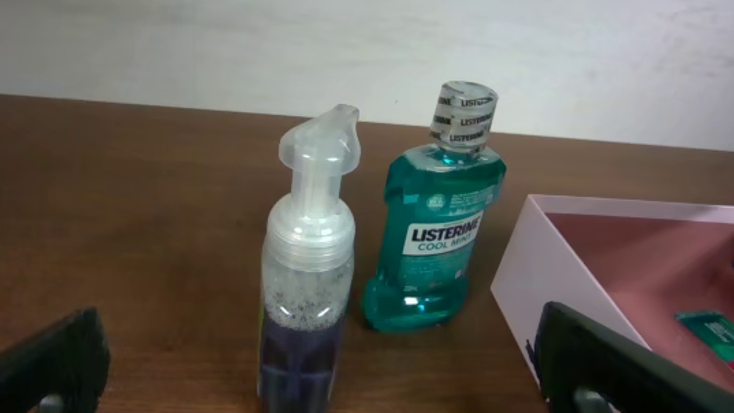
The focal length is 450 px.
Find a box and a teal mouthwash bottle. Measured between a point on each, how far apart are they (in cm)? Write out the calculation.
Box: at (629, 259), depth ~ 34.2 cm
Teal mouthwash bottle: at (447, 172), depth ~ 24.6 cm
Gap across the image ~ 18.1 cm
Depth gap = 34.2 - 24.6 = 9.6 cm
Total distance = sqrt(gap across the image**2 + depth gap**2) = sqrt(18.1**2 + 9.6**2) = 20.5 cm
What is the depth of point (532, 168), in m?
0.554
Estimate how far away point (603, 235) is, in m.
0.329
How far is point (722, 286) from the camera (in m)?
0.353
